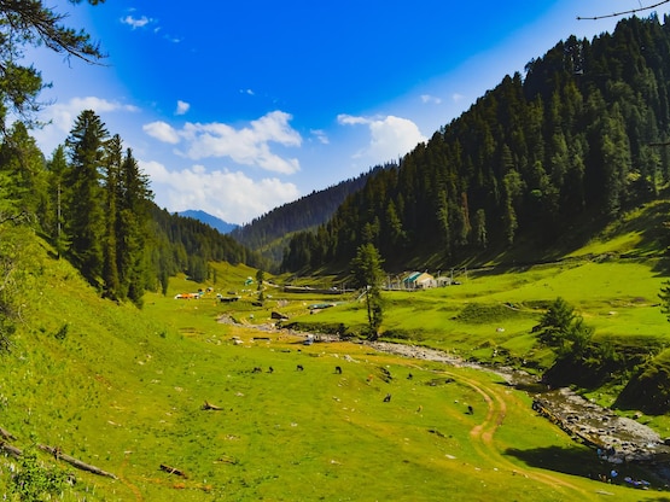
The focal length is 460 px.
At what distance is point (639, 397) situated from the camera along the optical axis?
46.4 meters

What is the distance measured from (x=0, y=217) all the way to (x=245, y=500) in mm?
15214

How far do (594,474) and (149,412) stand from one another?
30.3 metres

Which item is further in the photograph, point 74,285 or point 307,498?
point 74,285

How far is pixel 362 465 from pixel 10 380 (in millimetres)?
18505

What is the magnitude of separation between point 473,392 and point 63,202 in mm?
60867

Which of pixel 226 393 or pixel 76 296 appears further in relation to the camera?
pixel 76 296

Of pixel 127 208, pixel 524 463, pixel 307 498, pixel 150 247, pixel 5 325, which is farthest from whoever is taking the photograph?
pixel 150 247

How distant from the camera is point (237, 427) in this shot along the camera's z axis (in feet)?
99.2

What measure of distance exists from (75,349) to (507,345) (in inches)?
2531

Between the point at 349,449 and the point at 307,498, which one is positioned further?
the point at 349,449

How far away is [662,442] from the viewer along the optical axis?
123 feet

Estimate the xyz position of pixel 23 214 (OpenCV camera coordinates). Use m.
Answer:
(-10.36, -1.23, 15.78)

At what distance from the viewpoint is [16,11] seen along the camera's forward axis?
13.4 metres

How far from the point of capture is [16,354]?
81.8 ft

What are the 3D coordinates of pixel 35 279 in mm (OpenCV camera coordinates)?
(-24168, 2287, 38263)

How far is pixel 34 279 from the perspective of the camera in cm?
3804

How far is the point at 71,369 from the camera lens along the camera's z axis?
2905cm

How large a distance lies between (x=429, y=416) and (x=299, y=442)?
55.9ft

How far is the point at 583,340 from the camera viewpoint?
5804 centimetres

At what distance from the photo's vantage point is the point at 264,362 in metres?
54.0

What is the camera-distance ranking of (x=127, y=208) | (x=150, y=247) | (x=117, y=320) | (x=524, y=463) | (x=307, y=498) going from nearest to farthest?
1. (x=307, y=498)
2. (x=524, y=463)
3. (x=117, y=320)
4. (x=127, y=208)
5. (x=150, y=247)

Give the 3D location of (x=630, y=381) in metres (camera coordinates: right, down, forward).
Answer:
(31.95, 14.14, 48.97)
